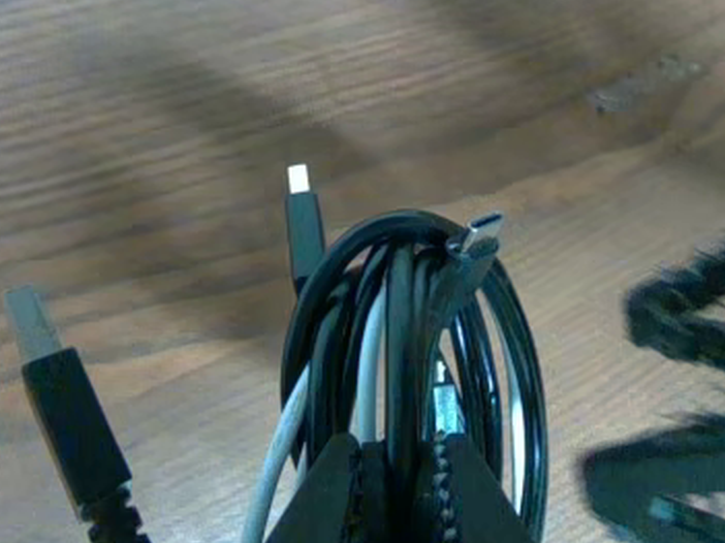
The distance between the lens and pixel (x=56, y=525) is 240 millimeters.
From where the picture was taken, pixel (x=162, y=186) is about 276 millimeters away.
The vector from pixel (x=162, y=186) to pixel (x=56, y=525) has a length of 129 millimeters.
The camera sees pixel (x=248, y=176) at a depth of 286 millimeters.
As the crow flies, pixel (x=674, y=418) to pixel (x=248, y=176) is 222 millimeters.
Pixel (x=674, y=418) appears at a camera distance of 307 millimeters.
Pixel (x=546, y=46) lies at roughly 341 millimeters from the camera.
